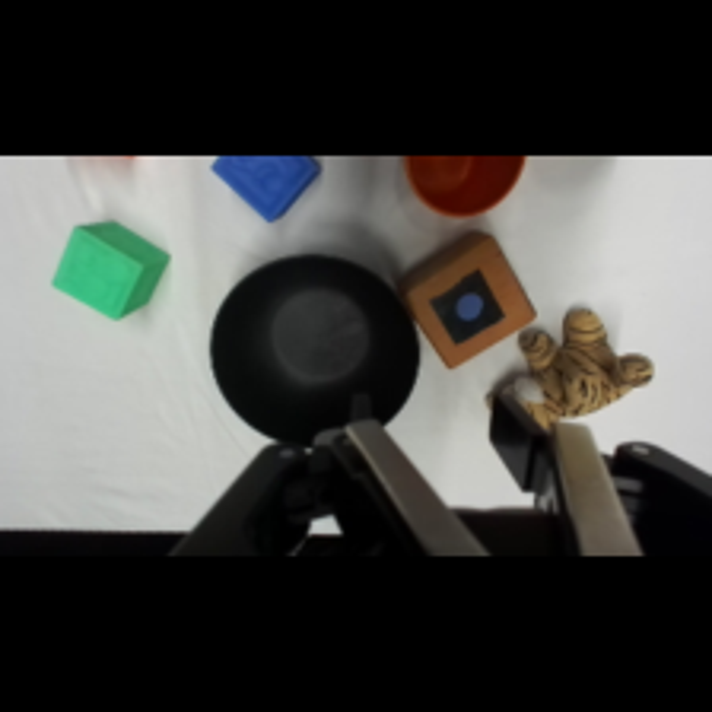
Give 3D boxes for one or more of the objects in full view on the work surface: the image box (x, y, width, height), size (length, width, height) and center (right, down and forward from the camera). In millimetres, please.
1. green block: [54, 222, 118, 99]; [60, 60, 53]; [-200, -74, 329] mm
2. tiger plush toy: [512, 312, 143, 120]; [96, 87, 79]; [196, 18, 350] mm
3. black bowl: [213, 257, 207, 188]; [172, 160, 55]; [-36, -8, 353] mm

